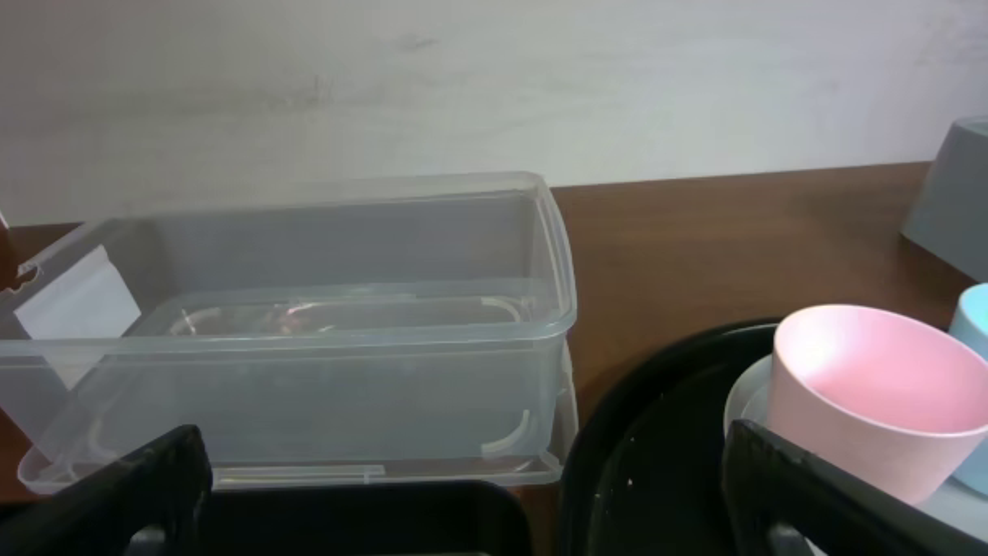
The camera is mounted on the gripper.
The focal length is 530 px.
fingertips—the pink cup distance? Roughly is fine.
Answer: Distance from the claw tips to the pink cup is estimated at 239 millimeters.
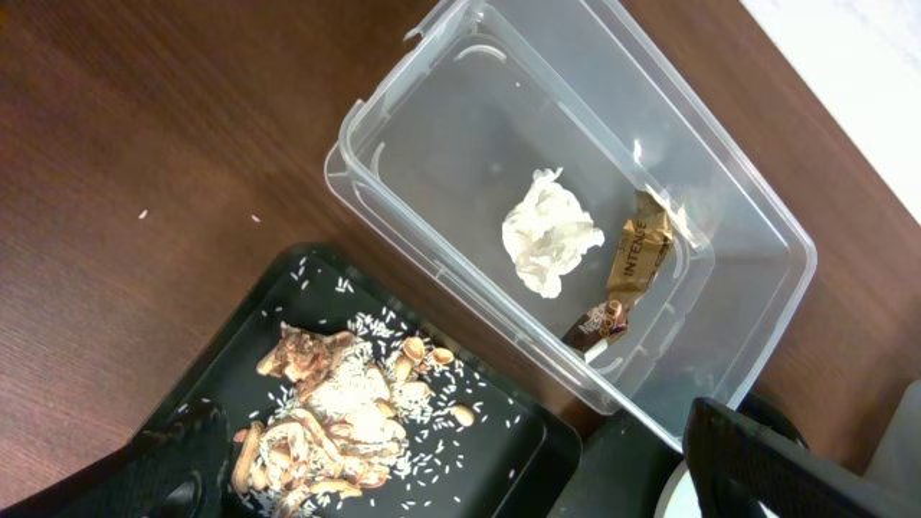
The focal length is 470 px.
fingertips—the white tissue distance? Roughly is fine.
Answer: Distance from the claw tips to the white tissue is estimated at 267 millimeters.
